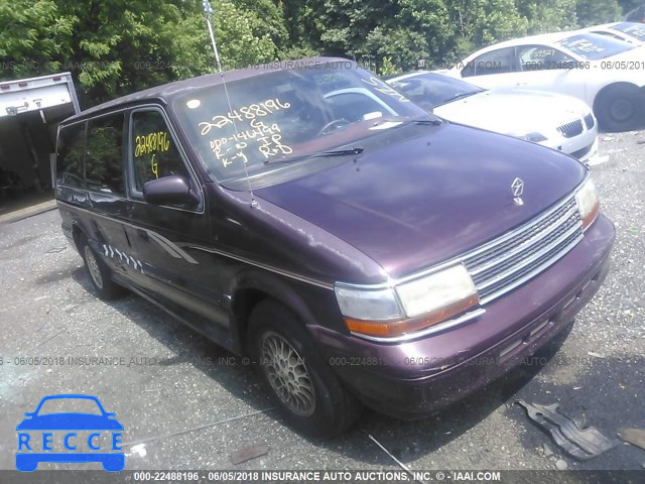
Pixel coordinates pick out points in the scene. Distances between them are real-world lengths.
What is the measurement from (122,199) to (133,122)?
593mm

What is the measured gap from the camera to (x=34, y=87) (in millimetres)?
10484

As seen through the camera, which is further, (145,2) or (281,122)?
(145,2)

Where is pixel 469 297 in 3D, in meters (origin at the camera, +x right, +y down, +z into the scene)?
(0.67, 0.26, 2.64)

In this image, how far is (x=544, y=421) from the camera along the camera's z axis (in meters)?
3.02

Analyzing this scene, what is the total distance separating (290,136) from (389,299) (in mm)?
1551

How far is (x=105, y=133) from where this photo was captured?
4734mm

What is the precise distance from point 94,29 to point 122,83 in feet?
4.25

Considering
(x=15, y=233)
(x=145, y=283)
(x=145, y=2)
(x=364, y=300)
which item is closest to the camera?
(x=364, y=300)

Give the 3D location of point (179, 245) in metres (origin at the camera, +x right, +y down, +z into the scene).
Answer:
(-0.92, 0.02, 3.71)

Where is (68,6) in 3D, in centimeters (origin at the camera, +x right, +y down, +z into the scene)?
(-548, -507, 1237)

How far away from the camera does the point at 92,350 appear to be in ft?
15.8

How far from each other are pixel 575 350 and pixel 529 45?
711 centimetres

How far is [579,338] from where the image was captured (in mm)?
3738

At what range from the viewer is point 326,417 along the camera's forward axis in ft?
9.76

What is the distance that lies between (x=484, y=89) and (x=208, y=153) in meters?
5.93

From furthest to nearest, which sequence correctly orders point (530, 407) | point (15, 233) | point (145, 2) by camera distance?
point (145, 2) > point (15, 233) > point (530, 407)

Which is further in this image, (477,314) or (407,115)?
(407,115)

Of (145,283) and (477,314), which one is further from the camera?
(145,283)

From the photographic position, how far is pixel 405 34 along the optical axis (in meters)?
17.8

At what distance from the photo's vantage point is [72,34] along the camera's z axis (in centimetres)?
1230

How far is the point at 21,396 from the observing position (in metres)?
4.30

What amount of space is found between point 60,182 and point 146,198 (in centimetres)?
302
